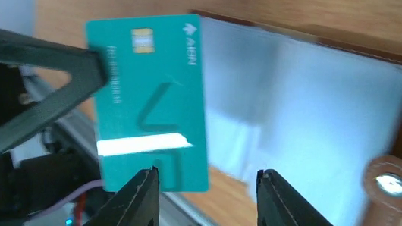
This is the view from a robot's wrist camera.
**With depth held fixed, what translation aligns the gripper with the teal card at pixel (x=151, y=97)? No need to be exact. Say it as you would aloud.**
three centimetres to the left, then zero centimetres up

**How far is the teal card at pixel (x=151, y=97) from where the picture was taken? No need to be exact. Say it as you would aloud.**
fourteen centimetres

